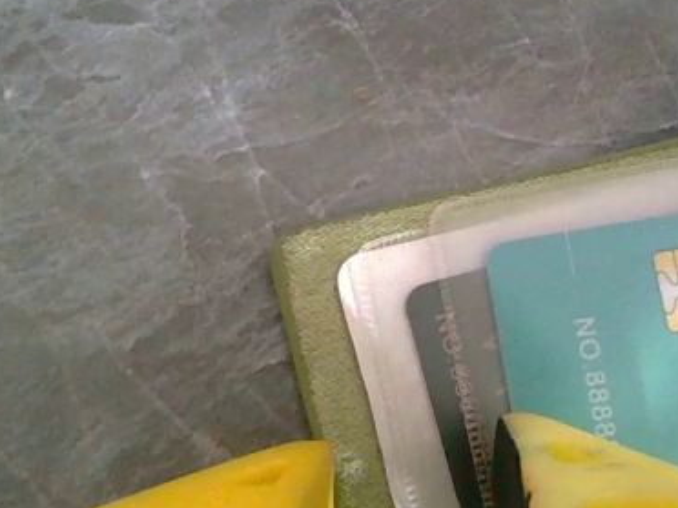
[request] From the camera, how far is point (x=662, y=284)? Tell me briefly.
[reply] Seen from the camera, point (x=662, y=284) lies at a depth of 9.5 cm.
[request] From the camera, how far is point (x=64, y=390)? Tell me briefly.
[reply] Seen from the camera, point (x=64, y=390) lies at a depth of 9.5 cm.
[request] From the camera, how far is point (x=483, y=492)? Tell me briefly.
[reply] Seen from the camera, point (x=483, y=492) lies at a depth of 9.6 cm.
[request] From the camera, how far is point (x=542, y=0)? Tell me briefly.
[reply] Seen from the camera, point (x=542, y=0) lies at a depth of 10.9 cm.
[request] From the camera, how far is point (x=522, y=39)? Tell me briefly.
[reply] Seen from the camera, point (x=522, y=39) lies at a depth of 10.7 cm.
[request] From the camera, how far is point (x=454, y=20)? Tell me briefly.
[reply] Seen from the camera, point (x=454, y=20) lies at a depth of 10.6 cm.
